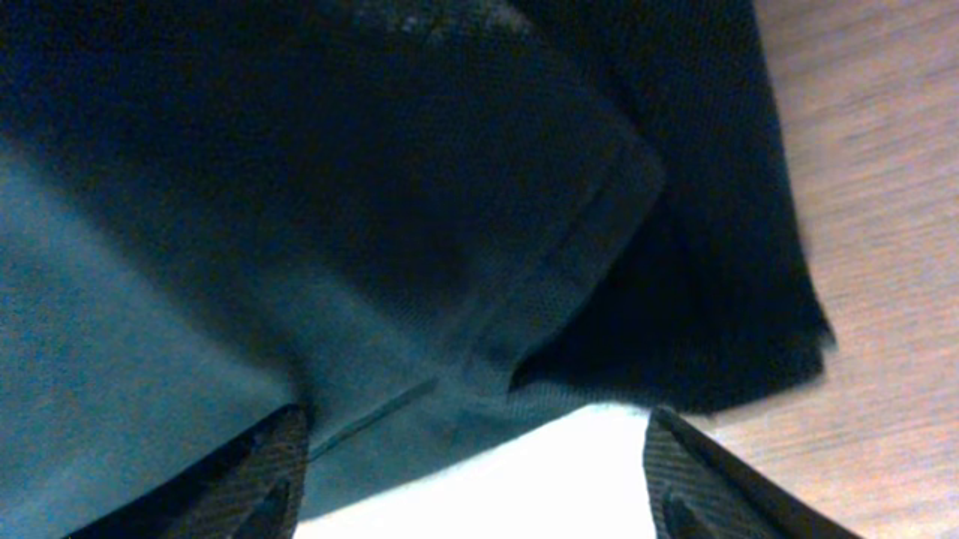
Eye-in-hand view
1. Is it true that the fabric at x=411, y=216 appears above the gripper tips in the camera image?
yes
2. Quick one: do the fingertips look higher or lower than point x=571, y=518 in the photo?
higher
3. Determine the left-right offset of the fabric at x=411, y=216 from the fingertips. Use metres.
left: 0.010 m
